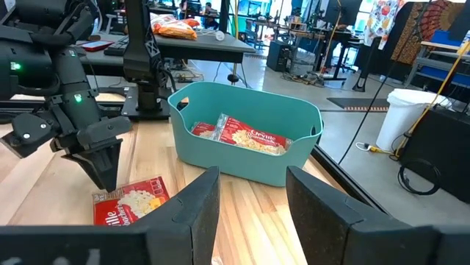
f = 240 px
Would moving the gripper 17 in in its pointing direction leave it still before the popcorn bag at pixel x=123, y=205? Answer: nope
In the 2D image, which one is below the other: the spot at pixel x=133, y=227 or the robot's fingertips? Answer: In the 2D image, the spot at pixel x=133, y=227 is below the robot's fingertips.
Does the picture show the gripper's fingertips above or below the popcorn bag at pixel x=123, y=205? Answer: The gripper's fingertips appear above the popcorn bag at pixel x=123, y=205 in the picture.
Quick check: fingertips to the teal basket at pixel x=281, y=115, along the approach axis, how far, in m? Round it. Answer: It's 0.42 m.
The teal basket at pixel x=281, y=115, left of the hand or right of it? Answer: Right, that's it.
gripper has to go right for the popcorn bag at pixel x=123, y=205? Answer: nope
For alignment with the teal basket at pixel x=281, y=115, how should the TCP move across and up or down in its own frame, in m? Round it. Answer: It's 0.10 m right and 0.09 m down in the gripper's frame.
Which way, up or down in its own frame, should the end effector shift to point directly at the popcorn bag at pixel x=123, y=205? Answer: In the gripper's frame, the vertical direction toward the popcorn bag at pixel x=123, y=205 is down.
